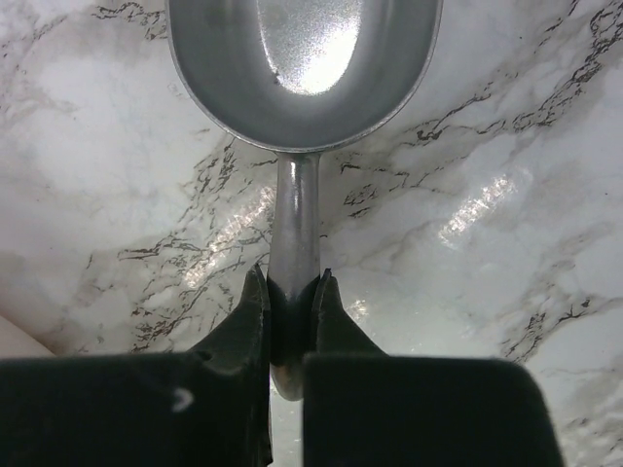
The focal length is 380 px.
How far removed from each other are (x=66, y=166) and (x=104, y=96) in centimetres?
3.7

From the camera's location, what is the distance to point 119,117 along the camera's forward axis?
164mm

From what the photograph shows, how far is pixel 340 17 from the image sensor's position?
0.141 m

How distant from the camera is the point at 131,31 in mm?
154

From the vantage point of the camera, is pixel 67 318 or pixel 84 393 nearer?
pixel 84 393

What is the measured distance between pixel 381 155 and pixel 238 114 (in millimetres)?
60

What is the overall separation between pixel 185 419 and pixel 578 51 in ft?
0.568

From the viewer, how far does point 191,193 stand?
0.169 metres

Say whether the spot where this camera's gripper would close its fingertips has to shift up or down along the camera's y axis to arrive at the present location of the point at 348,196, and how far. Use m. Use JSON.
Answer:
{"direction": "up", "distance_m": 0.036}

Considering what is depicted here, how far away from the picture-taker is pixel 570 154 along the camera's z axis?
149mm

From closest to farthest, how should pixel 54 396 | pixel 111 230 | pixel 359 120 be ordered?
1. pixel 54 396
2. pixel 359 120
3. pixel 111 230

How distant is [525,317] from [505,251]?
33mm

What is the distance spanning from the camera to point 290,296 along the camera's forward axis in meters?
0.127

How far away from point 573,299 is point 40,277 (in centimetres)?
25.0

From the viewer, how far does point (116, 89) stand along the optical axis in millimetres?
161

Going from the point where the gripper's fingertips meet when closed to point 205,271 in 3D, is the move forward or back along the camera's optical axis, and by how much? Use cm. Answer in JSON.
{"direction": "forward", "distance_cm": 2.9}

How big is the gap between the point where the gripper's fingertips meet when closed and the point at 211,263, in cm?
5.0

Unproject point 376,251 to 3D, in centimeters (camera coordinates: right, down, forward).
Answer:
(2.7, 0.7, 16.7)

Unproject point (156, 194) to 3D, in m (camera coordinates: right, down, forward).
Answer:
(-0.071, -0.019, 0.171)

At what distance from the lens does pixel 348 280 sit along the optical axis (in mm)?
172

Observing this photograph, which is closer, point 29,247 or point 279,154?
point 279,154

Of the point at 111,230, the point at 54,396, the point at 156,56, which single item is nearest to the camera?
the point at 54,396

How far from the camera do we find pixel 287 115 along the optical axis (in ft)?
0.466

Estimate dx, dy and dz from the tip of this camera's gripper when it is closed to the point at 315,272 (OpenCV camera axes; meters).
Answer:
(0.007, -0.007, -0.017)

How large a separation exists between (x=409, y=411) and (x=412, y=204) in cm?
13.3

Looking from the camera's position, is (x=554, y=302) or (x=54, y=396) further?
(x=554, y=302)

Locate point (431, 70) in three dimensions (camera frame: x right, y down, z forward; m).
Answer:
(0.046, -0.064, 0.147)
